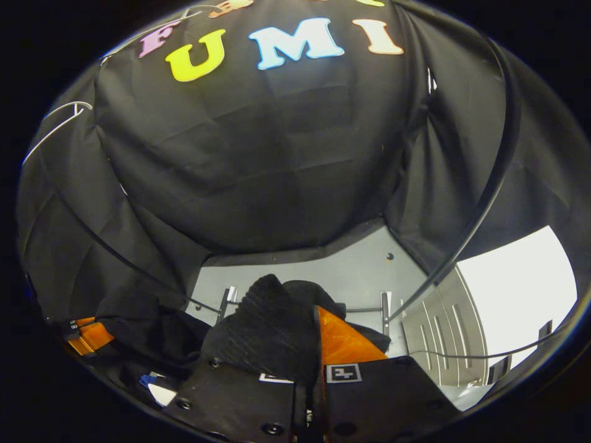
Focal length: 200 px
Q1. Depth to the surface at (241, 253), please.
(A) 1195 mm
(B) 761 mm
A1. A

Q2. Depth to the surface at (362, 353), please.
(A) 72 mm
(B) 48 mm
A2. A

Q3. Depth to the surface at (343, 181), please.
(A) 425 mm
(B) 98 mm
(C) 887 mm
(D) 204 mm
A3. C

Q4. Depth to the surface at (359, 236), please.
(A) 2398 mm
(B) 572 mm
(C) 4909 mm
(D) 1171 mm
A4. D

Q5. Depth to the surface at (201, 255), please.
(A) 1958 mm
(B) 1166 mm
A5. B

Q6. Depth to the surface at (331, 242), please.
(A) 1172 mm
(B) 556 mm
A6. A

